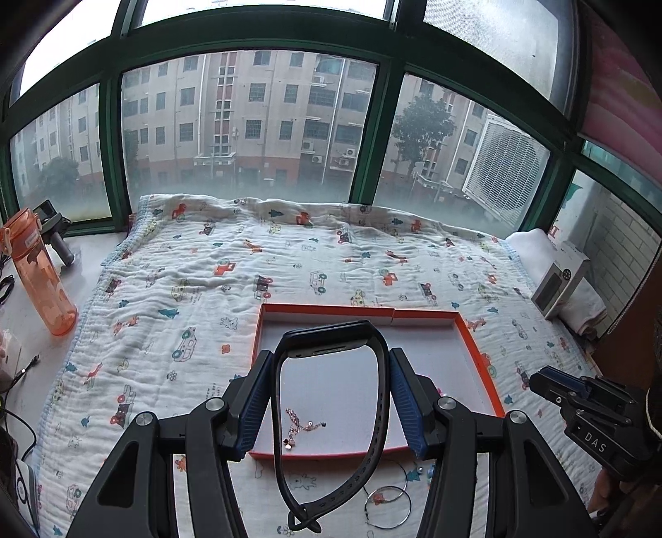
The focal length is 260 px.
At what distance from the camera does the spot at pixel <151, 212> appear (millimeters)? Roughly is fine.
445

Guess how far the spot at pixel <511, 261> is from the lens. In millimeters, please. Roughly is fine.
600

Is the spot at pixel <199, 344> or is the spot at pixel <486, 431> the farther one from the camera?
spot at pixel <199, 344>

how much deeper in the frame is the spot at pixel <339, 368> than the spot at pixel <357, 440>
In millimeters, please. Roughly is fine.
68

